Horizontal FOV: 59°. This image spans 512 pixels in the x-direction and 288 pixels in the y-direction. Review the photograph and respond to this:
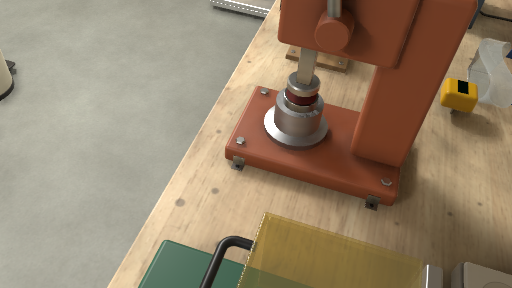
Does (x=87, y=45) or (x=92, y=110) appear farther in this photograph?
(x=87, y=45)

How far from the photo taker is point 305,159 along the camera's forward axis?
0.67 metres

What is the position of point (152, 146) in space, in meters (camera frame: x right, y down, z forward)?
(-0.437, 0.011, 1.910)

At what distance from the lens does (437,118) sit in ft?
2.62

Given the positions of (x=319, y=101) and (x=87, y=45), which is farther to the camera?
(x=87, y=45)

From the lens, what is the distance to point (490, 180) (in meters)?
0.71

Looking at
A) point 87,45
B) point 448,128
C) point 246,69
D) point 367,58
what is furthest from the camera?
point 87,45

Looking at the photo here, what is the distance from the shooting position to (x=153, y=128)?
198.3cm

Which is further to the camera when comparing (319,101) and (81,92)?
(81,92)

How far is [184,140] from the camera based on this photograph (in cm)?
194.7

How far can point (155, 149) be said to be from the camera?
1900 mm

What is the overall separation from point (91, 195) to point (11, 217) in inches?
10.98

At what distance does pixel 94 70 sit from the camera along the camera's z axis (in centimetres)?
222.6

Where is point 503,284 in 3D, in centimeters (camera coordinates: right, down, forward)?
(29.6, 16.8, 54.0)

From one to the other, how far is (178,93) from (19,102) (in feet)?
2.32

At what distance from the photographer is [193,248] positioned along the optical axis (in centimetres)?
53.4

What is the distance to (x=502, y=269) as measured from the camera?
59.9cm

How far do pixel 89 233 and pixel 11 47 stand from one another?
1.25 meters

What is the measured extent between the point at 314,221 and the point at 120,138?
4.797 feet

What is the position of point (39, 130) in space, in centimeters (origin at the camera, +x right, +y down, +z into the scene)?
(-92.2, -5.8, 192.6)

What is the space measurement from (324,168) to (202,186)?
17.9 cm

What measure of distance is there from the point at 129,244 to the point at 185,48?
1.19 meters

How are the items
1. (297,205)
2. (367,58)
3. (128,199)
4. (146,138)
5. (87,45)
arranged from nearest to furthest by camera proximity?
(367,58)
(297,205)
(128,199)
(146,138)
(87,45)
